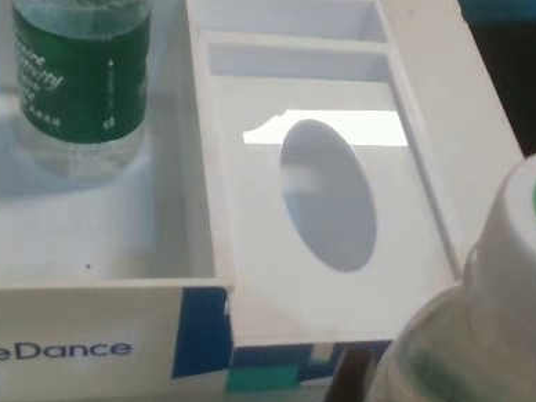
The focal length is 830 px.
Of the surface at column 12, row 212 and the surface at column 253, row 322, the surface at column 253, row 322 is higher.
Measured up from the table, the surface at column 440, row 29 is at 0.0 centimeters.
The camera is 32.5 centimeters above the table.
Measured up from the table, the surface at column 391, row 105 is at 7.3 centimeters.
